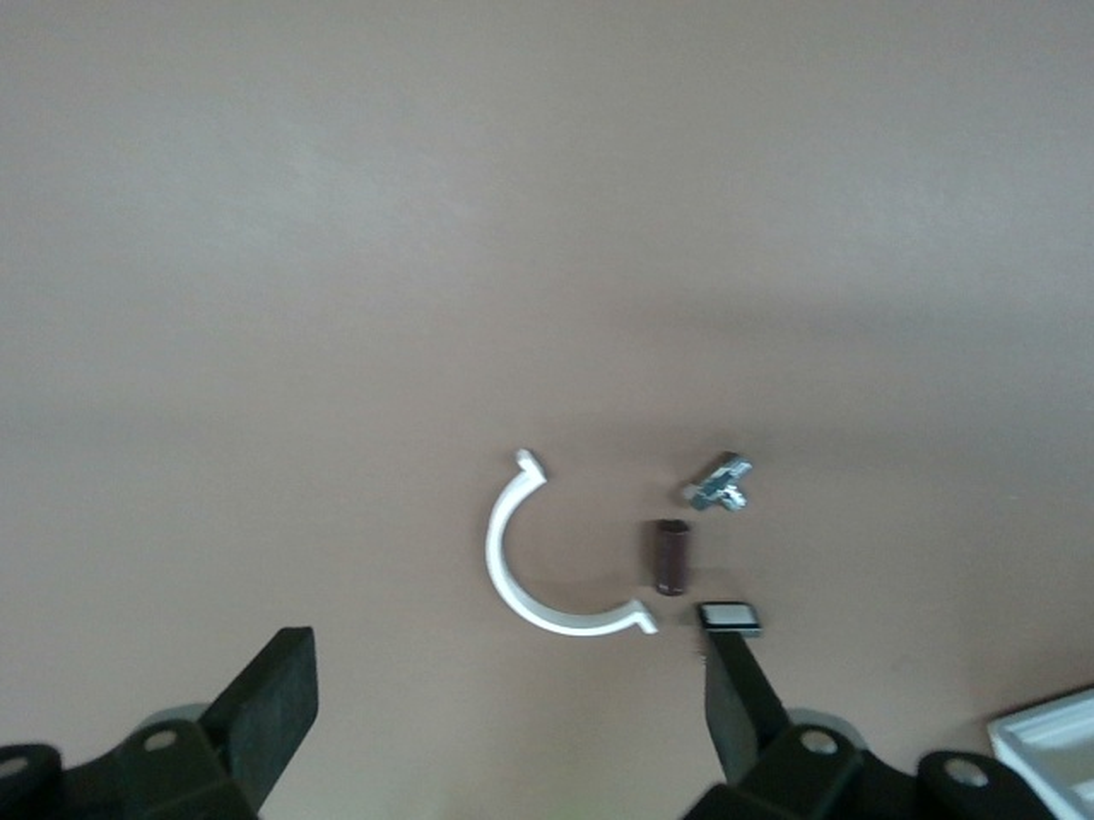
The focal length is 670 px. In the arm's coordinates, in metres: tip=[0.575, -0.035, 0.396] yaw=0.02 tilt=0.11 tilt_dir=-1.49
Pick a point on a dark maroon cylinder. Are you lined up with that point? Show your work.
Dark maroon cylinder: at (674, 533)
Going straight down, the gripper lands at: (536, 395)
Gap right in the image ≈ 0.115 m
Gap up in the image ≈ -0.118 m
Image right, in the arm's axes = (cos(yaw), sin(yaw)) = (cos(0.02), sin(0.02)) = (1.000, 0.020)
Image up, in the arm's axes = (-sin(yaw), cos(yaw)) = (-0.020, 1.000)
Move = gap right × image right + gap up × image up = 0.115 × (1.000, 0.020) + (-0.118) × (-0.020, 1.000) = (0.117, -0.116) m
Target = tip + move = (0.575, -0.035) + (0.117, -0.116) = (0.692, -0.151) m
Distance to move = √(0.117² + (-0.116)²) = 0.165 m
Lined up (within 0.02 m)? 0.165 ≥ 0.02, so no
